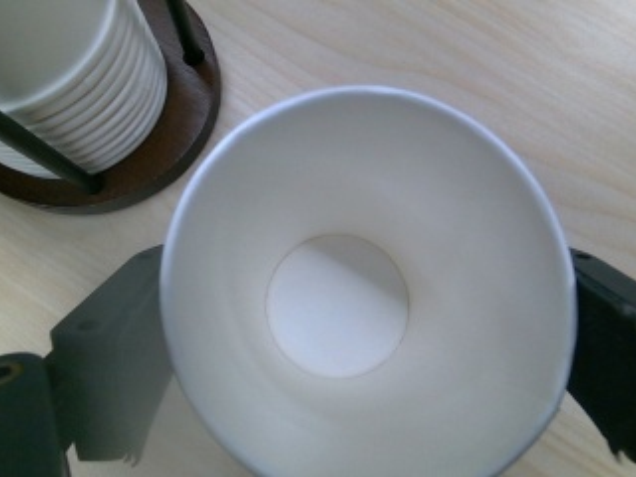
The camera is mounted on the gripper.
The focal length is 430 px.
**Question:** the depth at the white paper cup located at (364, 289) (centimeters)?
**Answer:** 16.2

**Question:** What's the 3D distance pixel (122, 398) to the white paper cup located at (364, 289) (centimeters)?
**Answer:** 10.6

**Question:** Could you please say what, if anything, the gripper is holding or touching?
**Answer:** A white paper cup

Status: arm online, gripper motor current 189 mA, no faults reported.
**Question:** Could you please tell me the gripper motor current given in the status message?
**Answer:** 189 mA

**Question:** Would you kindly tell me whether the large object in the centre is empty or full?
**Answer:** It is empty.

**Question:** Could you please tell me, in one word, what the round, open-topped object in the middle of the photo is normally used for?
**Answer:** Drinking

